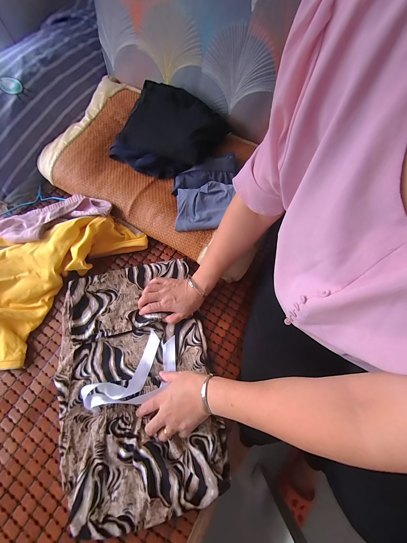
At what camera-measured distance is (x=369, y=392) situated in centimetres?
21.4

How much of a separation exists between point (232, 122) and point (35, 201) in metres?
0.581

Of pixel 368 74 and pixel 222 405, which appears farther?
pixel 222 405

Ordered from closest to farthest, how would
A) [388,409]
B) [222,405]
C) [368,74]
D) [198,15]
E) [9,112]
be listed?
[368,74] → [388,409] → [222,405] → [198,15] → [9,112]

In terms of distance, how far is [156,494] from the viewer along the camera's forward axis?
33.6cm

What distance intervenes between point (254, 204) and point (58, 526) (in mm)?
606

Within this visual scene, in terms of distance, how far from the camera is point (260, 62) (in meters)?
0.474

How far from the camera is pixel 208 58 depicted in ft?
1.671

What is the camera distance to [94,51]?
62.1 cm

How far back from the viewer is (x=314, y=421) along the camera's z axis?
0.747 feet

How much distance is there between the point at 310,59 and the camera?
7.16 inches

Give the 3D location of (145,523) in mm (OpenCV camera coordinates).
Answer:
(-90, 393, 327)

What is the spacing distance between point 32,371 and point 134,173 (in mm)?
507

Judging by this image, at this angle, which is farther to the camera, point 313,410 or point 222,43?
point 222,43

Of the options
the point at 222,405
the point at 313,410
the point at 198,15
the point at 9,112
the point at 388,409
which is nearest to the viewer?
the point at 388,409

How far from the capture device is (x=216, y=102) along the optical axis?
55.4cm

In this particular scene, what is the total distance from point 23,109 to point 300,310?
79.9 cm

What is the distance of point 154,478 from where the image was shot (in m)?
0.342

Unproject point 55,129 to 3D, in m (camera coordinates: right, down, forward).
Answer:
(-0.422, -0.404, 0.597)

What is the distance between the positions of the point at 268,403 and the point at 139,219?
46.2 cm

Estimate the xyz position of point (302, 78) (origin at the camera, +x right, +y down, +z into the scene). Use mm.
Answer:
(90, -176, 192)

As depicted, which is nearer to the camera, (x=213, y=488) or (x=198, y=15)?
(x=213, y=488)

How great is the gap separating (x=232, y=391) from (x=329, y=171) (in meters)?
0.299
